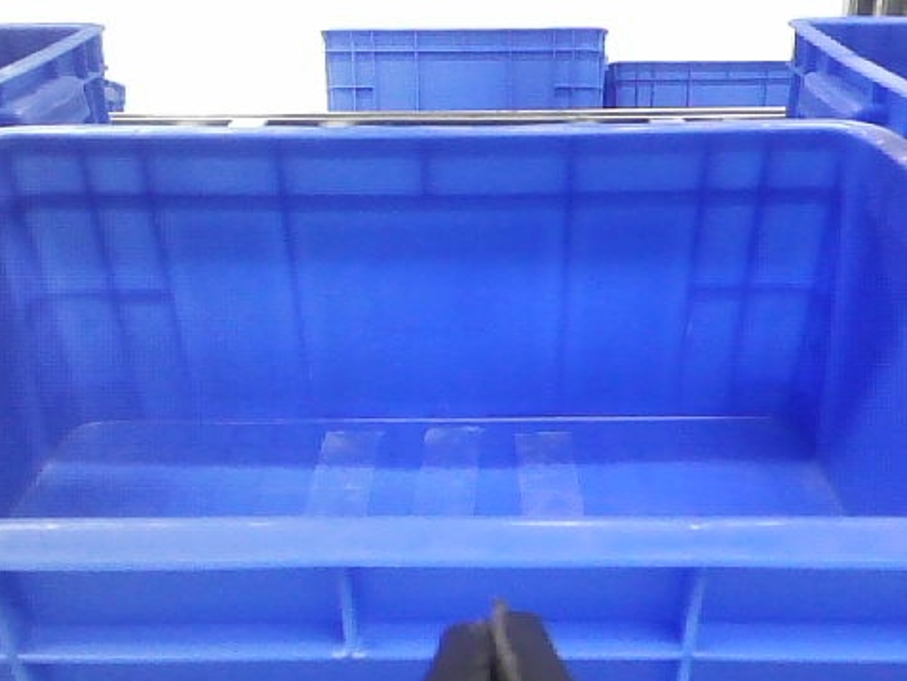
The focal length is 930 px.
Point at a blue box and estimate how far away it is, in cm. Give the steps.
Pixel: (436, 67)
Edge pixels: (328, 69), (603, 69)
Size in the image = 603 - 328 = 275 px
Real size ~ 40.8 cm
Depth = focal length * real size / size in the image = 930 * 40.8 / 275 = 138.0 cm
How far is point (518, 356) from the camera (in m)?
0.498
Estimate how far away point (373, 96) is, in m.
1.405
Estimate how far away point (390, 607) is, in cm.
18.5
